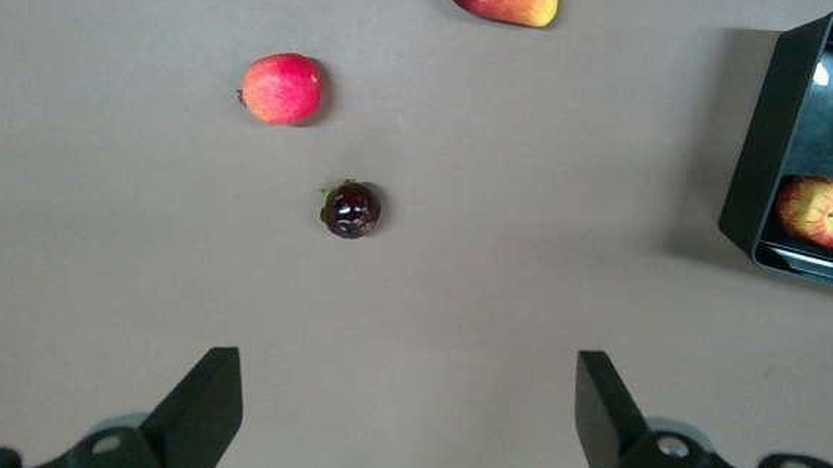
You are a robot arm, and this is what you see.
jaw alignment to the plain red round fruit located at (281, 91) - Left: 15.1 cm, then up: 9.9 cm.
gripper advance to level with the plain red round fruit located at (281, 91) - 40.7 cm.
